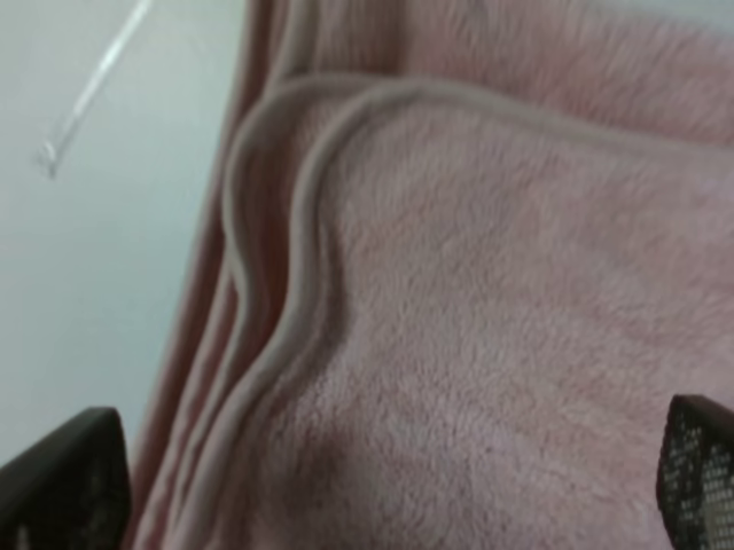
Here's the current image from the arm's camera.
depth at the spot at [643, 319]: 17.9 centimetres
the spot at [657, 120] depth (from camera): 18.5 centimetres
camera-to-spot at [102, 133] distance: 23.2 centimetres
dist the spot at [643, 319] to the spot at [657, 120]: 5.3 centimetres
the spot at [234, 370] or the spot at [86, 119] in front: the spot at [234, 370]
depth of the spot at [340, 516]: 17.0 centimetres
